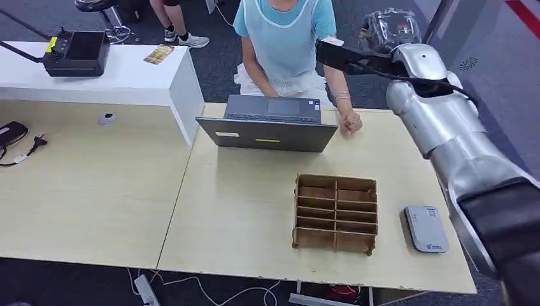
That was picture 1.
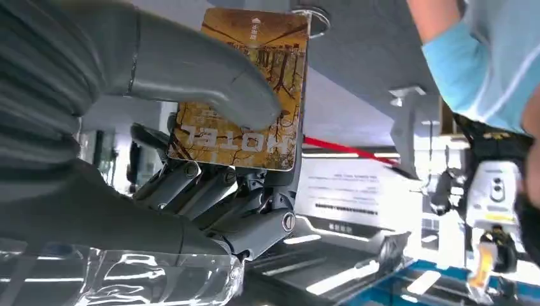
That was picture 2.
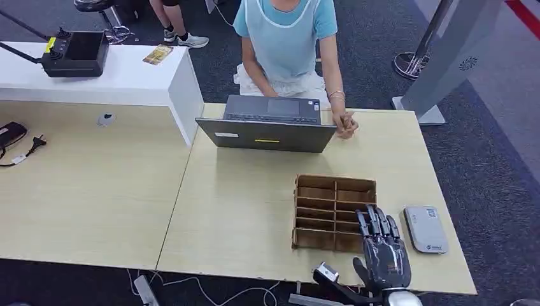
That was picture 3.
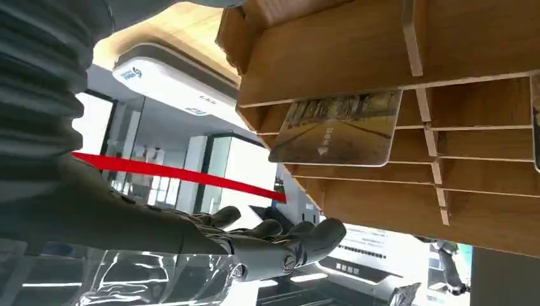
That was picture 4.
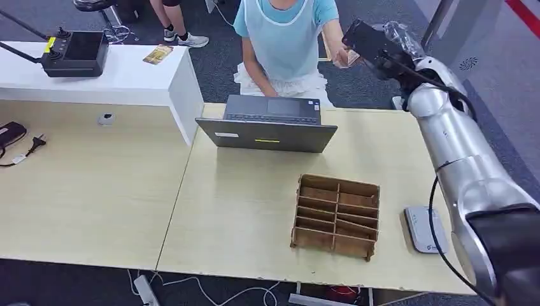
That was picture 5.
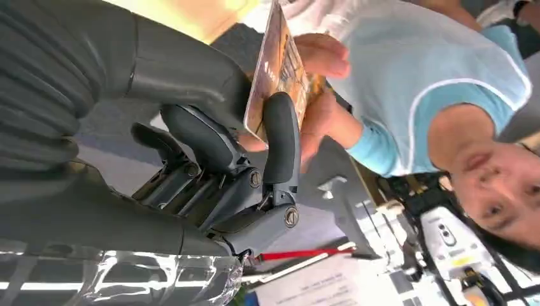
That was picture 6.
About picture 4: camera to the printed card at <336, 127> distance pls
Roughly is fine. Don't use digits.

eleven centimetres

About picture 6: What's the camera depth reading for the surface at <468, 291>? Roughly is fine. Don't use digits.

one hundred thirty-five centimetres

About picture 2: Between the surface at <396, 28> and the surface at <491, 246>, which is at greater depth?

the surface at <396, 28>

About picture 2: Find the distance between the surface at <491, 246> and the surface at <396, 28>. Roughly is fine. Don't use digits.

one hundred fifty-two centimetres

